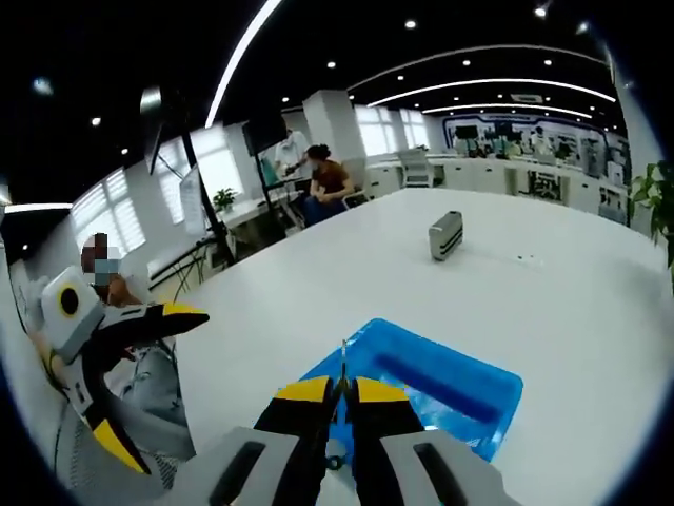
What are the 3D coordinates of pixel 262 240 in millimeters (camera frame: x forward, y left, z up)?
(2622, 957, 352)

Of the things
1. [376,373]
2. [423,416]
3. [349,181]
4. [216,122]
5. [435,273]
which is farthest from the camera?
[216,122]

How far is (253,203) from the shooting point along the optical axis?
8.107 feet

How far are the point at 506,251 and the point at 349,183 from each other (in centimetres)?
170.2

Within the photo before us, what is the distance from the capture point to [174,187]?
2998 millimetres

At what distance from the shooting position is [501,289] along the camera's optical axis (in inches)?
11.29

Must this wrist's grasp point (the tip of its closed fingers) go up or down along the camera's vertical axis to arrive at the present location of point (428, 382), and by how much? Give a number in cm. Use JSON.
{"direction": "down", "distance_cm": 5.5}

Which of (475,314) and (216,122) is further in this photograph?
(216,122)

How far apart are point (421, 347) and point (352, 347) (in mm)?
70

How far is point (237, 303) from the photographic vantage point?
0.443 m

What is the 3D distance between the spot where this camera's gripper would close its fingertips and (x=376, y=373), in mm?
120

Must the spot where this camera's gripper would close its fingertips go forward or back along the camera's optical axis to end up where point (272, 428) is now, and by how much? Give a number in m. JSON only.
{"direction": "back", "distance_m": 0.069}

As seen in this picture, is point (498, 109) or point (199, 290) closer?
point (199, 290)

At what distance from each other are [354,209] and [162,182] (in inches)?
157.09

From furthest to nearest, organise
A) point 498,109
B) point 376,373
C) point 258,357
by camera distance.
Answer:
1. point 498,109
2. point 258,357
3. point 376,373

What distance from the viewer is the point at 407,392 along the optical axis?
19.7 cm

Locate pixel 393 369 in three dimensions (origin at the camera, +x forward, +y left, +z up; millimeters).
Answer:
(225, -59, -111)

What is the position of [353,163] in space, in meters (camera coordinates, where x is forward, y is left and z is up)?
(1.996, -0.127, 1.026)

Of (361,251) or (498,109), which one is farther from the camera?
(498,109)

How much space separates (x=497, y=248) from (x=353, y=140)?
13.044 feet

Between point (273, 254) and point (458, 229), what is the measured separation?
0.510 metres

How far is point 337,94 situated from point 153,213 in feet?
12.949

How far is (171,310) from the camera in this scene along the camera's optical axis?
16.3cm

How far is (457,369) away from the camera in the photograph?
0.551 ft

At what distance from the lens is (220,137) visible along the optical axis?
3224 mm

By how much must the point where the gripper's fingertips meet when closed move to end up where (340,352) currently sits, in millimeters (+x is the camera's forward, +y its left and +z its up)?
(84, 4, -20)

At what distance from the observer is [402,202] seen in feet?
2.770
